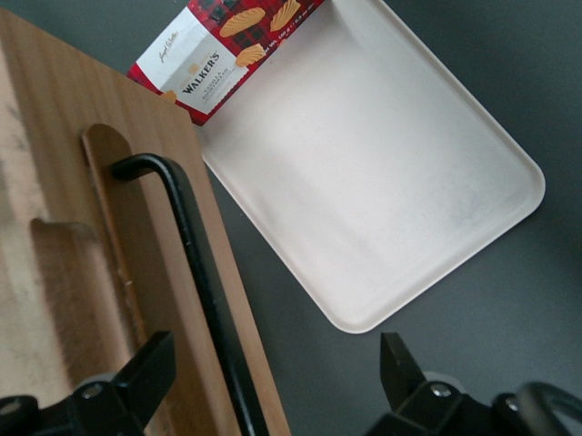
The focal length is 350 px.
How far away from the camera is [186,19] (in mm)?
320

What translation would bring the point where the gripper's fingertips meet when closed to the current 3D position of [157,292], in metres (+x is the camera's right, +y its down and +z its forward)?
(-0.061, -0.015, 0.026)

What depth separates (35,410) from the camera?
0.317 feet

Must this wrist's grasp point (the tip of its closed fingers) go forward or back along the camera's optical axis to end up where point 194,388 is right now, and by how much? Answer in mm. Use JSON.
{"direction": "forward", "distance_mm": 26}

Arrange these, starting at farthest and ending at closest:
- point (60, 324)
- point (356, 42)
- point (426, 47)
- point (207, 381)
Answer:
point (356, 42) > point (426, 47) > point (207, 381) > point (60, 324)

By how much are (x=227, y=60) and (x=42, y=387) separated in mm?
326

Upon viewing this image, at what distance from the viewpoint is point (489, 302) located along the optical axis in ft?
1.21

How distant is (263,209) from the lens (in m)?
0.42

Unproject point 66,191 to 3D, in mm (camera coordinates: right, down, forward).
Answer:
(-99, -12, 150)

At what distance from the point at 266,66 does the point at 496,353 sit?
1.346 feet

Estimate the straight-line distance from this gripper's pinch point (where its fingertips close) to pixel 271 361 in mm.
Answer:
305

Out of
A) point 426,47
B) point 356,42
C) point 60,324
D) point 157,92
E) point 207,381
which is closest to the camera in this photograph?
point 60,324

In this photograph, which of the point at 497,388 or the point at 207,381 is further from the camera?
the point at 497,388

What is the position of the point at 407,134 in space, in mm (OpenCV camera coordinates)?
(122, -91, 379)

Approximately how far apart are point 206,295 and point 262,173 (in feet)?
0.89

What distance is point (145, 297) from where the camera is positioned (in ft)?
0.56

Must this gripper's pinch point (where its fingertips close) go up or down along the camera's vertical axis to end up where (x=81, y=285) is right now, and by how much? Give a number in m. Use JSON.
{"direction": "up", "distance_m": 0.025}

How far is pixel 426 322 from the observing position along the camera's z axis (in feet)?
1.26

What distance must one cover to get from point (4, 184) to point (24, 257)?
0.226 feet

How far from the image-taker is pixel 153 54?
1.095ft

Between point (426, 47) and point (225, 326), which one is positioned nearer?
point (225, 326)

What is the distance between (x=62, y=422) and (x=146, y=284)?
86 millimetres

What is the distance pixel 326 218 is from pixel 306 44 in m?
0.20

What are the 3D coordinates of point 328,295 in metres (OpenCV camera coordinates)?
(0.039, 0.090, 0.408)

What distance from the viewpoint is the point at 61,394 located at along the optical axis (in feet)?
0.50

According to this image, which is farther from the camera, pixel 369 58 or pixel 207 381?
pixel 369 58

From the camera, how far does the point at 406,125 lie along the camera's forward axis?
0.38 metres
